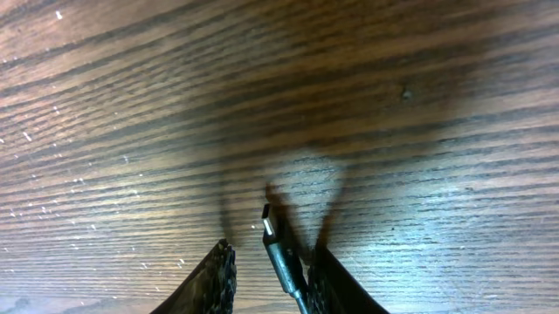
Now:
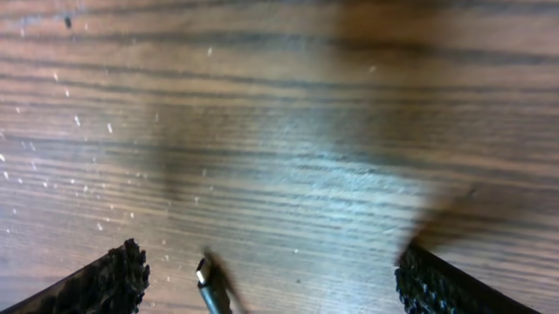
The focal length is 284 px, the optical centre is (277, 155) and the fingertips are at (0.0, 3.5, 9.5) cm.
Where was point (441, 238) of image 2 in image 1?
[403, 165]
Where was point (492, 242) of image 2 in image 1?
[464, 153]
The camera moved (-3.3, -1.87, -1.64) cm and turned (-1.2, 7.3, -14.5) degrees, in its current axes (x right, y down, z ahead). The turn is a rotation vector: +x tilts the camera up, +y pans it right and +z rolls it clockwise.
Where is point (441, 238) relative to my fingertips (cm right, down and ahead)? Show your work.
Match in image 1: (403, 165)
Lens distortion: small
With the camera's turn undone = (403, 165) rotated by (1.2, -7.3, 14.5) degrees = (357, 184)
Shift in x = 357 - 441 = -84 px
Pixels from centre = 357 - 277 = 80 px
Depth = (focal length · move right - pixels from centre · move ahead) / shift = (284 · (-3.3) - 80 · (-1.64)) / (-84) = (-937.2 - (-131.2)) / (-84) = -806 / (-84) = 9.6 cm
Right of the camera = (x - centre x) · depth / focal length = (441 - 277) · 9.6 / 284 = 5.5 cm
Down from the camera = (y - centre y) · depth / focal length = (238 - 155) · 9.6 / 284 = 2.8 cm
Offset = (right, down, depth) - fingertips = (5.5, 2.8, 9.6) - (0.0, 3.5, 9.5) = (5.5, -0.7, 0.1) cm
Between the fingers? no
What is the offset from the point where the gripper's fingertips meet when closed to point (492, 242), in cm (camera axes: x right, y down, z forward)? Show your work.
Match in image 1: (464, 153)
Lens distortion: small
With the camera's turn undone = (464, 153) rotated by (1.2, -7.3, 14.5) degrees = (412, 187)
Shift in x = 412 - 492 = -80 px
Pixels from centre = 412 - 277 = 135 px
Depth = (focal length · move right - pixels from centre · move ahead) / shift = (284 · (-3.3) - 135 · (-1.64)) / (-80) = (-937.2 - (-221.4)) / (-80) = -715.8 / (-80) = 8.9 cm
Right of the camera = (x - centre x) · depth / focal length = (492 - 277) · 8.9 / 284 = 6.7 cm
Down from the camera = (y - centre y) · depth / focal length = (242 - 155) · 8.9 / 284 = 2.7 cm
Offset = (right, down, depth) - fingertips = (6.7, 2.7, 8.9) - (0.0, 3.5, 9.5) = (6.7, -0.8, -0.6) cm
Between the fingers? no
